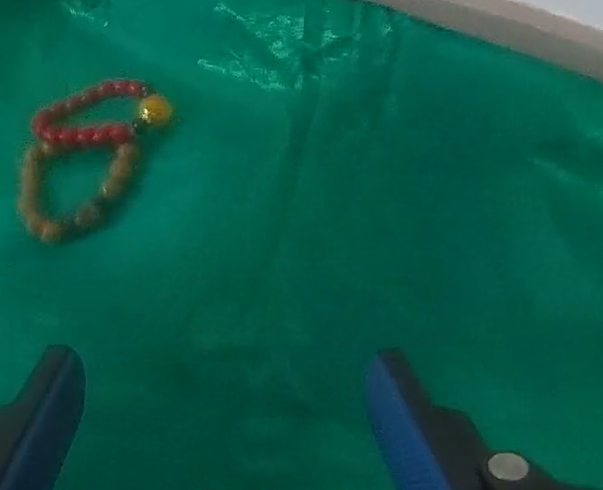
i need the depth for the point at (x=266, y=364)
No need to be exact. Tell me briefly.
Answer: 0.22 m from the camera.
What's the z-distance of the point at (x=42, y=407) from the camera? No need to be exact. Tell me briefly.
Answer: The camera is 0.09 m from the point at (x=42, y=407).
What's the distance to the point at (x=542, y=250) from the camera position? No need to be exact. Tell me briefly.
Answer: I'd say 0.23 m.
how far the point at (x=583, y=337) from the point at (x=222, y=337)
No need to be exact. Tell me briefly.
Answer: Somewhere around 0.15 m.
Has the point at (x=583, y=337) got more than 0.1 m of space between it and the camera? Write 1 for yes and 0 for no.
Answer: 1
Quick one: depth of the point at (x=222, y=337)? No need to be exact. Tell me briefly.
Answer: The camera is 0.22 m from the point at (x=222, y=337).
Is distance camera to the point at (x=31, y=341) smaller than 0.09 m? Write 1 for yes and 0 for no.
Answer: 0
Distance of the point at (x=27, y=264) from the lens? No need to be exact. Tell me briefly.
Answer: Depth: 0.25 m.
